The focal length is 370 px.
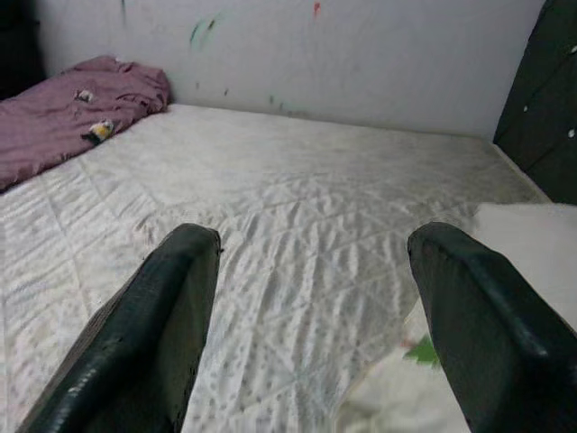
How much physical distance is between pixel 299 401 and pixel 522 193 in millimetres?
850

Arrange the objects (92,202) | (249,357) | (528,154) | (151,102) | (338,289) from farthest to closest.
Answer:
(151,102) → (528,154) → (92,202) → (338,289) → (249,357)

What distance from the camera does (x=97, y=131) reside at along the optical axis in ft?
3.57

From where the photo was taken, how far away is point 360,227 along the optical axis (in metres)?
0.77

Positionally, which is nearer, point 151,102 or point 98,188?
point 98,188

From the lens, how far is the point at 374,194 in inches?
35.67

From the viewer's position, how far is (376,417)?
341mm

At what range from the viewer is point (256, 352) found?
0.49 metres

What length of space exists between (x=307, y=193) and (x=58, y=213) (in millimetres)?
537

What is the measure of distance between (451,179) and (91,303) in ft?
2.98

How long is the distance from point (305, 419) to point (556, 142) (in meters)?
0.96

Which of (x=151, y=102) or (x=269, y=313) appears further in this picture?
(x=151, y=102)

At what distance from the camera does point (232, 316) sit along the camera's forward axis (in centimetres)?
54.1

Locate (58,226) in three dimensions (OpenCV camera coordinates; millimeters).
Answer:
(-445, 25, 708)

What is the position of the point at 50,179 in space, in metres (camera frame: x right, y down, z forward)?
(-0.562, -0.080, 0.867)

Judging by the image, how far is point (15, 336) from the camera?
48.8 cm

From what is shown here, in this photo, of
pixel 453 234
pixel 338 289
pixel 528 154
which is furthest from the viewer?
pixel 528 154

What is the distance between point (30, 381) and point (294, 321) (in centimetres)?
33.3

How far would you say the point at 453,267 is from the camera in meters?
0.08

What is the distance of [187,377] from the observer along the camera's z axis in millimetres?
78

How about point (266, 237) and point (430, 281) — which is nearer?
point (430, 281)

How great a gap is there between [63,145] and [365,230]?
82.6 cm

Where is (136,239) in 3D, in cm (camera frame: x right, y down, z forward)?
(-28.5, 4.8, 68.9)
